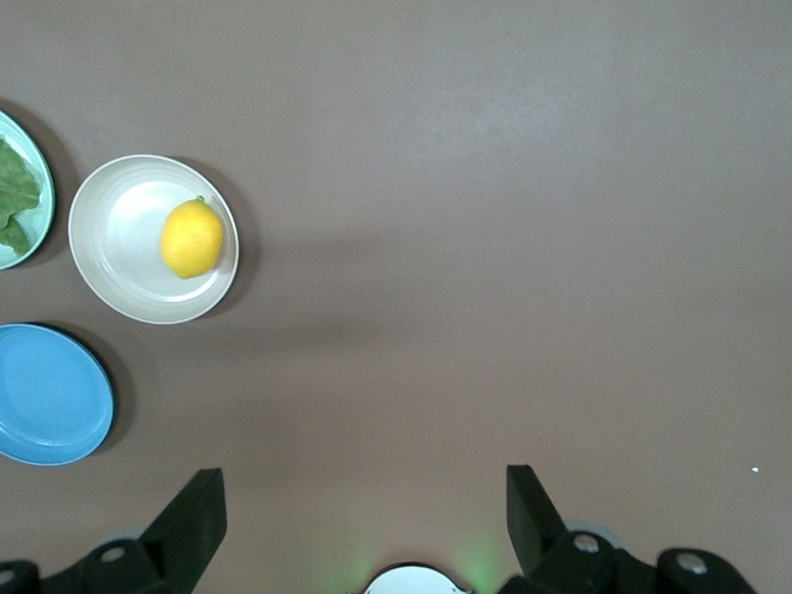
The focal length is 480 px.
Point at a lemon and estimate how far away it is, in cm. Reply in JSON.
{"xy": [191, 240], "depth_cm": 51.3}
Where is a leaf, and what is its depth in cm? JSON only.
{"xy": [12, 234], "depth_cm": 56.1}
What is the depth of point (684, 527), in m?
0.67
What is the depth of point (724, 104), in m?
0.53
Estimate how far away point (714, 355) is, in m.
0.60
